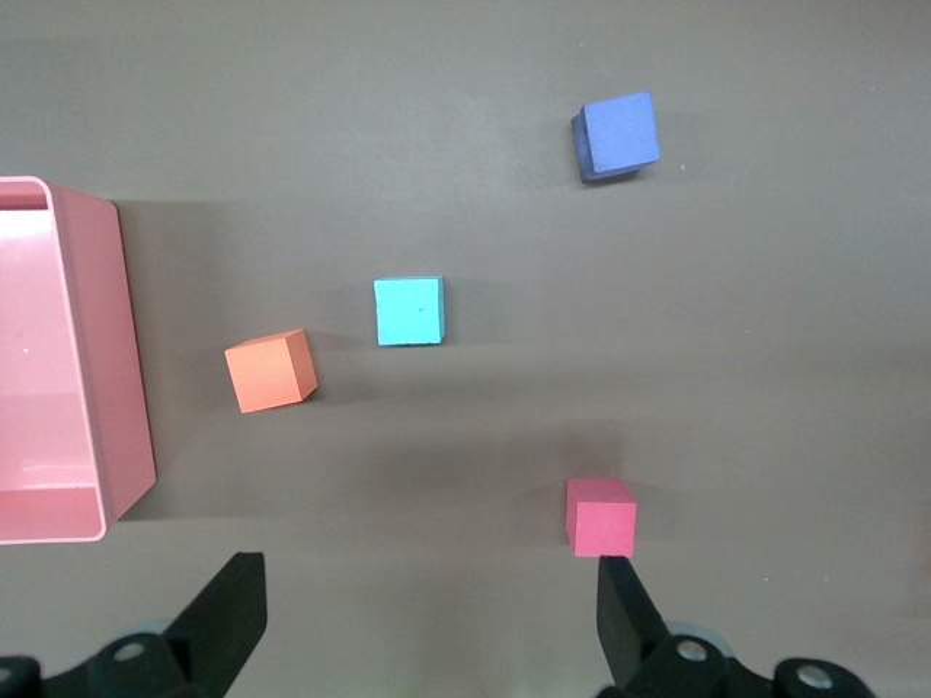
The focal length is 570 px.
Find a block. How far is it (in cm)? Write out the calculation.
Location: (272, 374)
Endpoints: (232, 381), (312, 362)
Size in the image = sqrt((312 - 232)**2 + (381 - 362)**2) = 82 px
Actual size ~ 7.8 cm
Distance from the camera = focal length * actual size / size in the image = 570 * 7.8 / 82 = 54.2 cm
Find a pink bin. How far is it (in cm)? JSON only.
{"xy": [76, 442], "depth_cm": 59.7}
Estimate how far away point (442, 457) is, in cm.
60.4
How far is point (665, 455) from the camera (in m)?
0.60
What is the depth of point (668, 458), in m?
0.60
